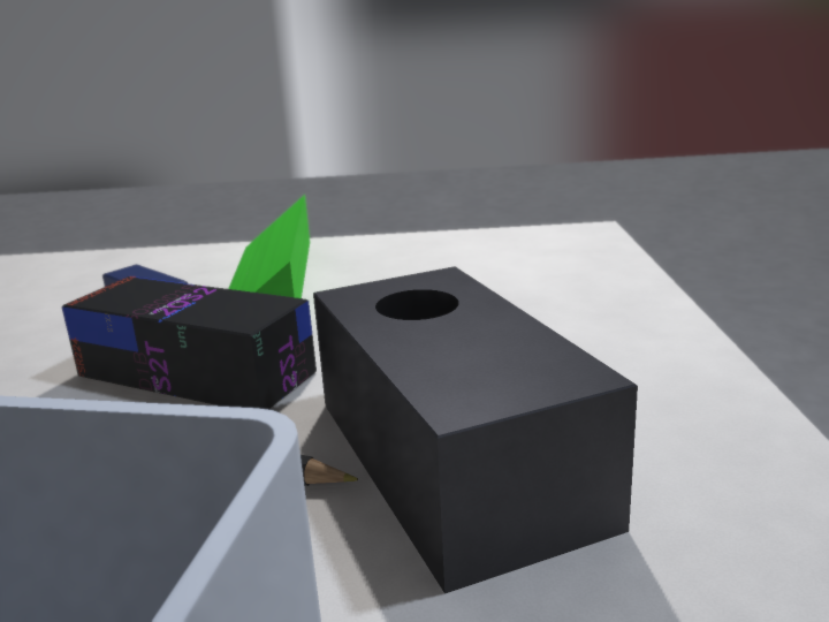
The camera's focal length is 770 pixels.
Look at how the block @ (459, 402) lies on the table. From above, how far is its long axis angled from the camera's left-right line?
68 deg.
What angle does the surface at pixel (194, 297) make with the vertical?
90 deg.
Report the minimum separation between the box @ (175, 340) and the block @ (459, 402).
1.9 cm.
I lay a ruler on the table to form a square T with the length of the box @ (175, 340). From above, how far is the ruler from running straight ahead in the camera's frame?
26 deg.
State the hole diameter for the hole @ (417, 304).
3.0 cm.
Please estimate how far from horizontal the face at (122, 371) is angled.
90 deg.
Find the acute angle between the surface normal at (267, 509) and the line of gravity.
90 deg.
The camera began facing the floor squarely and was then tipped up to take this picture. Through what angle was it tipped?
68 deg.
